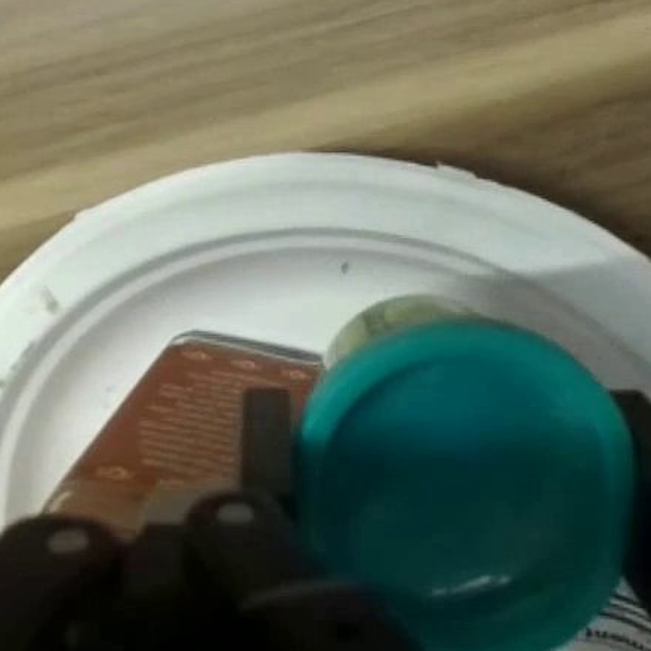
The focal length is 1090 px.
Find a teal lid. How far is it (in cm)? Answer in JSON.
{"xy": [462, 443], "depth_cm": 15.4}
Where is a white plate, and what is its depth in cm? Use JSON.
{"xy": [265, 243], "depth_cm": 23.4}
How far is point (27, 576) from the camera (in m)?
0.110
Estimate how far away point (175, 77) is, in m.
0.239
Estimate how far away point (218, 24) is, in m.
0.232
